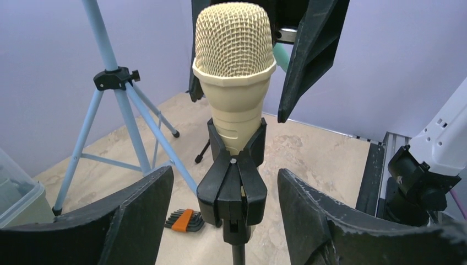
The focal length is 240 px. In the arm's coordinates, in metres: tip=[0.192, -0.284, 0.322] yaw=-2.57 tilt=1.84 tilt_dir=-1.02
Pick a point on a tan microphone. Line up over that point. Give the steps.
Tan microphone: pixel (234, 63)
Going straight down, the gripper lands at: (224, 172)
Gap right in the image ≈ 0.009 m
Gap up in the image ≈ 0.013 m
Image right, in the arm's axes = (cos(yaw), sin(yaw)) = (cos(-2.57), sin(-2.57)) = (-0.841, -0.541)
Image up, in the arm's axes = (-sin(yaw), cos(yaw)) = (0.541, -0.841)
Move = gap right × image right + gap up × image up = 0.009 × (-0.841, -0.541) + 0.013 × (0.541, -0.841) = (-0.001, -0.016) m
Target = tip + move = (0.192, -0.284) + (-0.001, -0.016) = (0.191, -0.300) m
Distance to move = √((-0.001)² + (-0.016)²) = 0.016 m
Lined up before the move (within 0.02 m)? 0.016 < 0.02, so yes
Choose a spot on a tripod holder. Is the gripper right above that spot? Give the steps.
Tripod holder: pixel (232, 190)
Going straight down, the gripper lands at: (224, 172)
Gap right in the image ≈ 0.006 m
Gap up in the image ≈ -0.015 m
Image right, in the arm's axes = (cos(yaw), sin(yaw)) = (cos(-2.57), sin(-2.57)) = (-0.841, -0.541)
Image up, in the arm's axes = (-sin(yaw), cos(yaw)) = (0.541, -0.841)
Move = gap right × image right + gap up × image up = 0.006 × (-0.841, -0.541) + (-0.015) × (0.541, -0.841) = (-0.013, 0.009) m
Target = tip + move = (0.192, -0.284) + (-0.013, 0.009) = (0.179, -0.275) m
Distance to move = √((-0.013)² + 0.009²) = 0.016 m
Lined up (within 0.02 m)? 0.016 < 0.02, so yes
